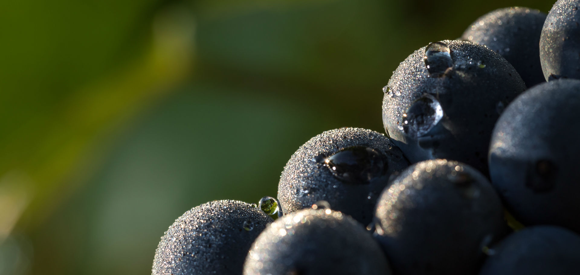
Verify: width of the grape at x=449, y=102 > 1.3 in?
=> no
